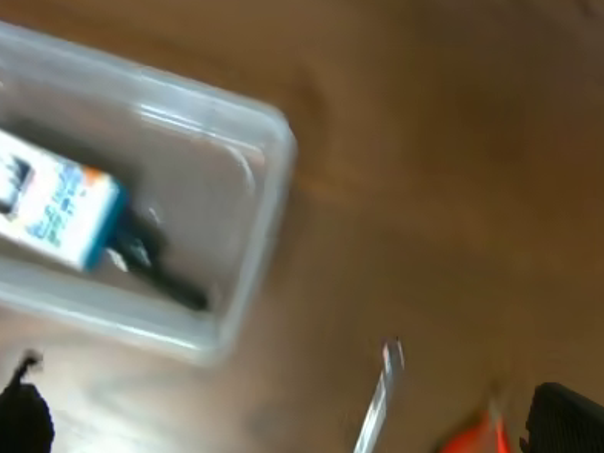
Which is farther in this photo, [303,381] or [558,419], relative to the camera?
[303,381]

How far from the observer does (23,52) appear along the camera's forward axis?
14.89 inches

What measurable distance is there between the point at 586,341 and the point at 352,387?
0.232 metres

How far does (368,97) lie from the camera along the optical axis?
0.479 metres

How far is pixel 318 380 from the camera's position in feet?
1.491

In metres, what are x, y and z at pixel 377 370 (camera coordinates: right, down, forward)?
(0.069, 0.134, 0.461)

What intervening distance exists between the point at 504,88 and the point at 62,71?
16.31 inches

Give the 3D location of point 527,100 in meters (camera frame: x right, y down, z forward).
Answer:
(0.220, -0.123, 0.496)

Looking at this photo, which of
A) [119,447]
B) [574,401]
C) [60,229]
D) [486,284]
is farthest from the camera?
[486,284]

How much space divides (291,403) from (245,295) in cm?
10.9

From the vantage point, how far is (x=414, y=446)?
0.459 metres

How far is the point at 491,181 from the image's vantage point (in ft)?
1.596

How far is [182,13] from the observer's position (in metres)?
0.465

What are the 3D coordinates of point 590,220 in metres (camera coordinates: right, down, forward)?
(0.282, -0.006, 0.495)

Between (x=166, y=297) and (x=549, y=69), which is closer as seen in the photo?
(x=166, y=297)

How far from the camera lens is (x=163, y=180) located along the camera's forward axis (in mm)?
452

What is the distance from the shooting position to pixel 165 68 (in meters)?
0.459

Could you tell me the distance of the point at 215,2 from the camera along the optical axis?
0.469m

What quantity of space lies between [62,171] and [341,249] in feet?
0.821

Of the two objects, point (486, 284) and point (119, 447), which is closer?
point (119, 447)

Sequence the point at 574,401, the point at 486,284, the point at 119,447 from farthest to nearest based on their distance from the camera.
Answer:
1. the point at 486,284
2. the point at 119,447
3. the point at 574,401

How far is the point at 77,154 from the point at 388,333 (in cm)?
32.8

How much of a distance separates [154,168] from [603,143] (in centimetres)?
43.5
